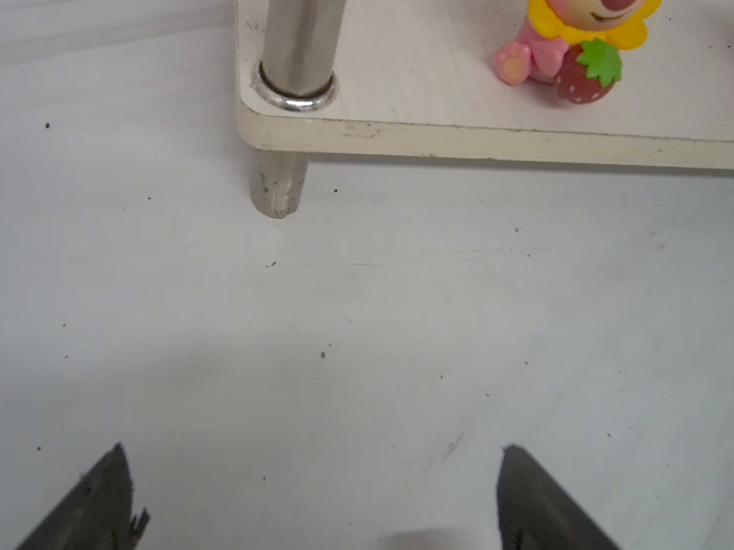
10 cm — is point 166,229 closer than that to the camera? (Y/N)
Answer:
N
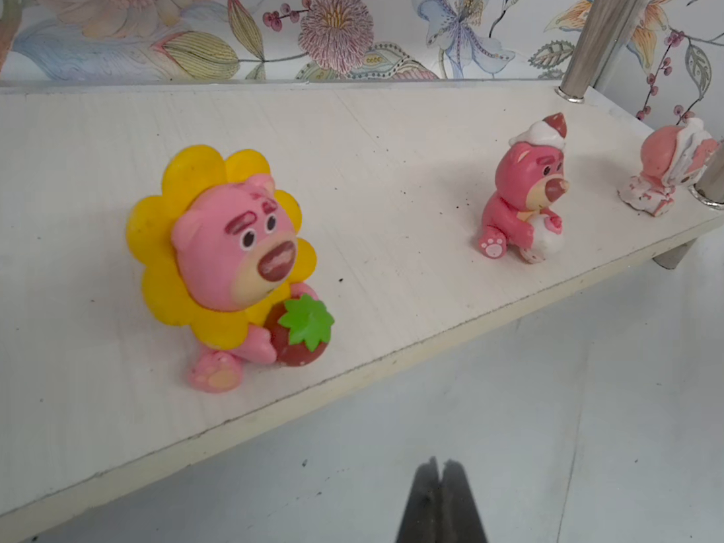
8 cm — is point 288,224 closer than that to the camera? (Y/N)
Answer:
N
